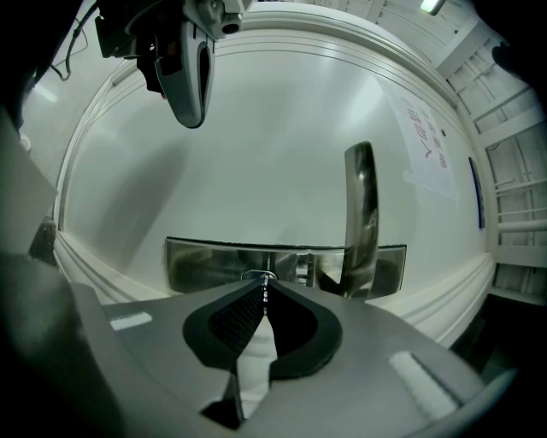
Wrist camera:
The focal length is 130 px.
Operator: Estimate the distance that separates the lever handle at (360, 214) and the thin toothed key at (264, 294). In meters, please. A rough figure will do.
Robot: 0.10m.
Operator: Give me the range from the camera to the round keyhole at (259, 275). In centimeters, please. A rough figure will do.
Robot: 13cm.
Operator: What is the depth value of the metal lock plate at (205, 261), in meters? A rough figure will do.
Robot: 0.13m.
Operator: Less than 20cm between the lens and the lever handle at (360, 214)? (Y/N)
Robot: Y.
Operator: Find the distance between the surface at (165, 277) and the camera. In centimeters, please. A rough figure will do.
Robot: 14cm.
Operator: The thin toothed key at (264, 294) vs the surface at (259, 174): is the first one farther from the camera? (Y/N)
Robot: N.
